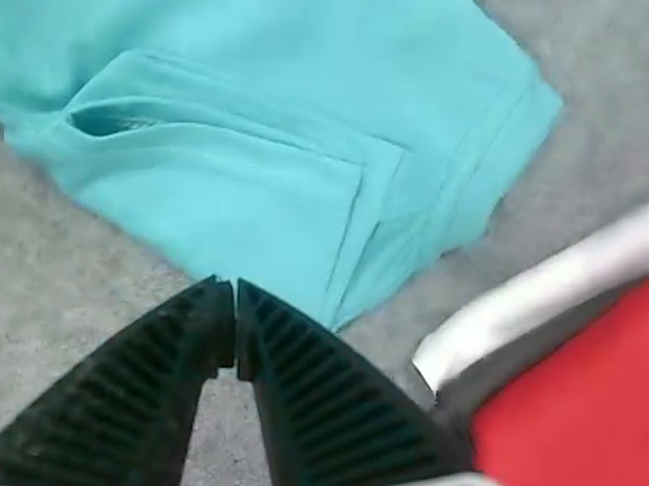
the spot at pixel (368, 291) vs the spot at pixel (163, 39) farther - the spot at pixel (368, 291)
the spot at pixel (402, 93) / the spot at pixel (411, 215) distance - 5 centimetres
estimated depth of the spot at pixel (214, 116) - 23 centimetres
